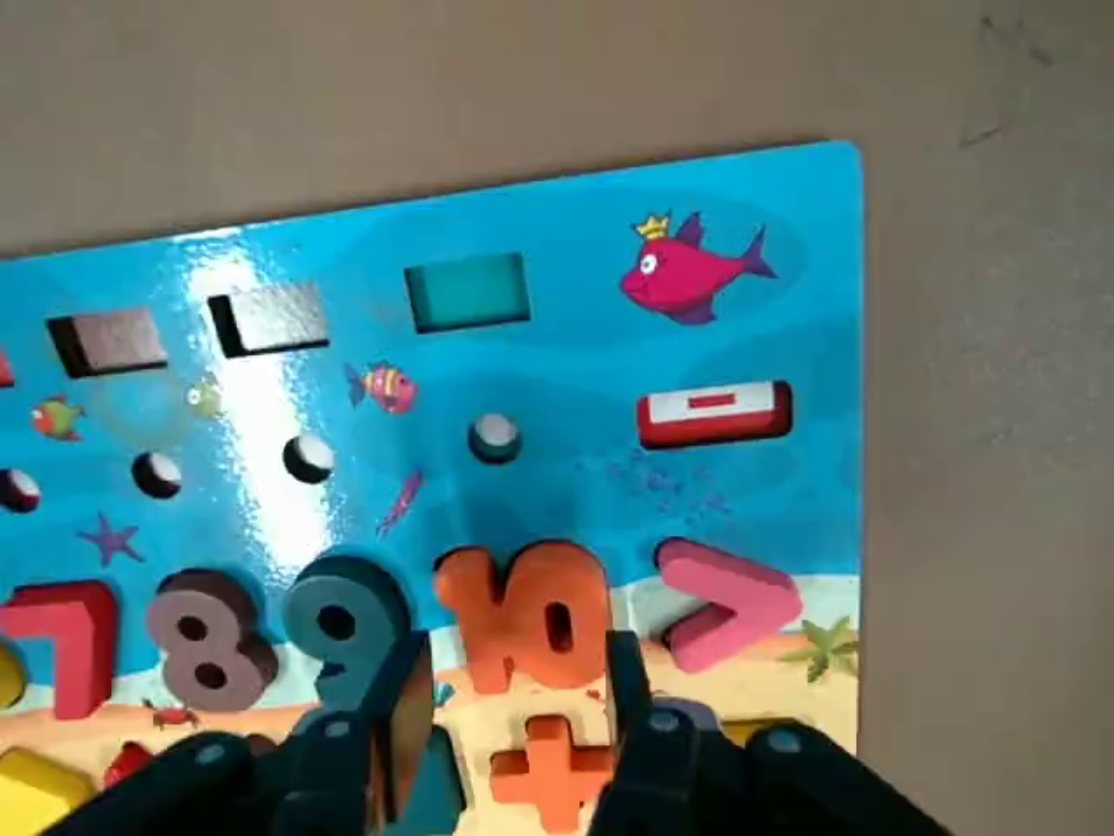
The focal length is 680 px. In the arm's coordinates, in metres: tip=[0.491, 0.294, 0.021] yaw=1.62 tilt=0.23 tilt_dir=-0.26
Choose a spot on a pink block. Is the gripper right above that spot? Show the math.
Pink block: at (756, 600)
Spot straight below the gripper: (527, 631)
Offset right in the image ≈ 0.055 m
Offset up in the image ≈ 0.009 m
Image right, in the arm's axes = (cos(yaw), sin(yaw)) = (cos(1.62), sin(1.62)) = (-0.049, 0.999)
Image up, in the arm's axes = (-sin(yaw), cos(yaw)) = (-0.999, -0.049)
Move = offset right × image right + offset up × image up = 0.055 × (-0.049, 0.999) + 0.009 × (-0.999, -0.049) = (-0.012, 0.055) m
New position = tip + move = (0.491, 0.294) + (-0.012, 0.055) = (0.479, 0.349) m
Distance to move = √((-0.012)² + 0.055²) = 0.056 m
Lined up (within 0.02 m)? 0.056 ≥ 0.02, so no
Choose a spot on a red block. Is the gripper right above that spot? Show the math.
Red block: at (75, 613)
Spot straight below the gripper: (527, 631)
Offset right in the image ≈ -0.117 m
Offset up in the image ≈ 0.000 m
Image right, in the arm's axes = (cos(yaw), sin(yaw)) = (cos(1.62), sin(1.62)) = (-0.049, 0.999)
Image up, in the arm's axes = (-sin(yaw), cos(yaw)) = (-0.999, -0.049)
Move = offset right × image right + offset up × image up = -0.117 × (-0.049, 0.999) + 0.000 × (-0.999, -0.049) = (0.006, -0.117) m
New position = tip + move = (0.491, 0.294) + (0.006, -0.117) = (0.497, 0.177) m
Distance to move = √(0.006² + (-0.117)²) = 0.117 m
Lined up (within 0.02 m)? 0.117 ≥ 0.02, so no
